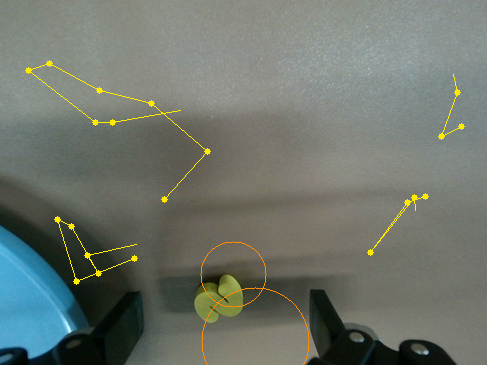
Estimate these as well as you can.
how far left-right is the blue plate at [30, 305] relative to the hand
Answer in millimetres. left 99
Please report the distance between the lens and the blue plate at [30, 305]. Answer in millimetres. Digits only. 148
